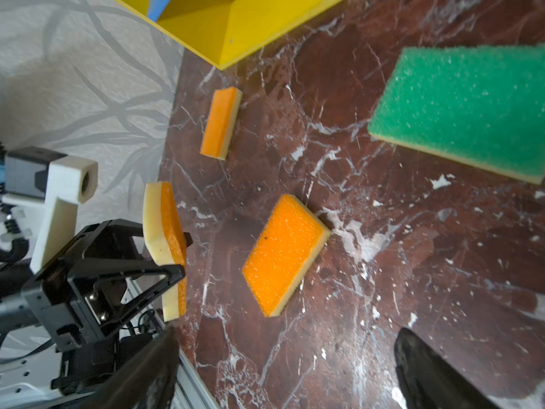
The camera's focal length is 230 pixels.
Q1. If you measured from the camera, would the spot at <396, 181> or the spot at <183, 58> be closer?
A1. The spot at <396, 181>

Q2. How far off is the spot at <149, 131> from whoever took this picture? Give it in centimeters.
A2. 72.3 cm

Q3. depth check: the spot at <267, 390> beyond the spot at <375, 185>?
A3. Yes

